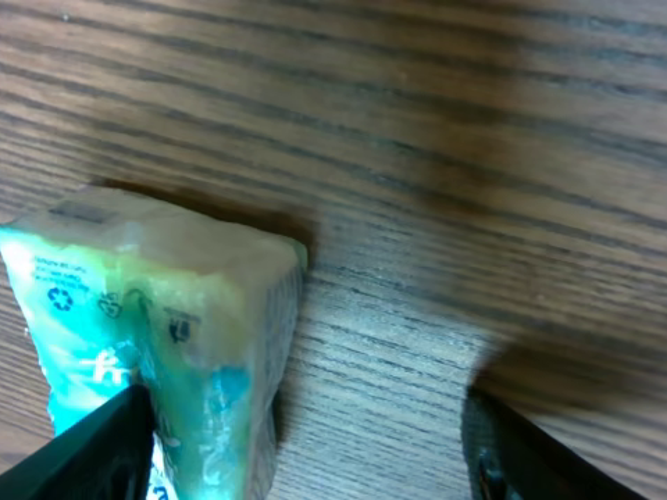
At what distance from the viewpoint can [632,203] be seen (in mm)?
73

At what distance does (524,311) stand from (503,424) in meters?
0.021

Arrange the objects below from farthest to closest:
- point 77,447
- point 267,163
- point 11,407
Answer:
point 11,407 → point 267,163 → point 77,447

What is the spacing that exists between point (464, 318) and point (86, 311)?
70 millimetres

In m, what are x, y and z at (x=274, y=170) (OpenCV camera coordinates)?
(-0.011, -0.015, 0.085)

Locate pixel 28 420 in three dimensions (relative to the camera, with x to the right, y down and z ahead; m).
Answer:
(-0.097, 0.054, 0.139)

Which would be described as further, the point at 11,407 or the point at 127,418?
the point at 11,407

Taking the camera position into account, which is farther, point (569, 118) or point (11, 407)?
point (11, 407)

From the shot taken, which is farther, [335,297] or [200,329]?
[335,297]

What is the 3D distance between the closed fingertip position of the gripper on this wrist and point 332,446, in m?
0.022

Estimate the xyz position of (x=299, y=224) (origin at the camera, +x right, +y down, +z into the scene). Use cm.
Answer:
(-0.7, -0.5, 8.9)

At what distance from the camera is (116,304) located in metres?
0.076

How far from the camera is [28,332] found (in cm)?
12.1

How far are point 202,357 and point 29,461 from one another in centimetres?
2.7

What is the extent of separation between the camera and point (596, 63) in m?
0.067

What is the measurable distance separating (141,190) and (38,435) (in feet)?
0.336

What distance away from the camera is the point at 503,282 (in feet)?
0.275

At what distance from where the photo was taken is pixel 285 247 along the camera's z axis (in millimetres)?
87

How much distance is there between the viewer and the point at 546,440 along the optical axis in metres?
0.071

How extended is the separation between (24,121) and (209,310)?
63mm

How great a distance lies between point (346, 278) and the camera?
0.299 feet

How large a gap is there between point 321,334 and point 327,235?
0.92 inches

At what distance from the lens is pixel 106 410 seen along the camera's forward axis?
0.254 feet

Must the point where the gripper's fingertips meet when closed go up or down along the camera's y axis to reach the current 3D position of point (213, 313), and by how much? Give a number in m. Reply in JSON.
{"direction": "up", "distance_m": 0.024}

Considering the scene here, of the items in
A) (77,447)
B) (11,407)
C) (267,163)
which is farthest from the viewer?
(11,407)

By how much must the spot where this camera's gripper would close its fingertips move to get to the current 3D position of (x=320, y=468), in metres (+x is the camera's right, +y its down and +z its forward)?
(0.000, 0.022, 0.021)

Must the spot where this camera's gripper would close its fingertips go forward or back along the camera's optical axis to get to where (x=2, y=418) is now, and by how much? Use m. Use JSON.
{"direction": "forward", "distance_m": 0.047}
